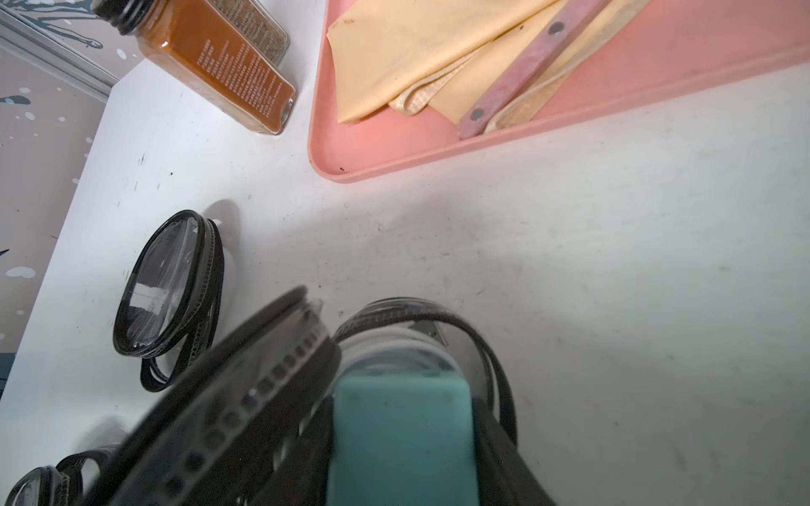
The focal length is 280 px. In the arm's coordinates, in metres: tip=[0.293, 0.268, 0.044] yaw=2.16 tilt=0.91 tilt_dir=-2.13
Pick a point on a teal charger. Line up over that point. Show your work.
Teal charger: pixel (401, 451)
Where the gripper would land: (404, 411)
Gap right in the picture ≈ 0.008 m
Gap up in the picture ≈ -0.006 m
Picture right, in the arm's axes = (cos(yaw), sin(yaw)) = (cos(2.16), sin(2.16)) = (-0.556, 0.831)
Picture up, in the arm's axes = (-sin(yaw), cos(yaw)) = (-0.831, -0.556)
Move = gap right × picture right + gap up × picture up = 0.008 × (-0.556, 0.831) + (-0.006) × (-0.831, -0.556) = (0.001, 0.010) m
Target = tip + move = (0.293, 0.268) + (0.001, 0.010) = (0.294, 0.278) m
Length of the move = √(0.001² + 0.010²) = 0.010 m
Lined up before the move (within 0.02 m)? 0.010 < 0.02, so yes
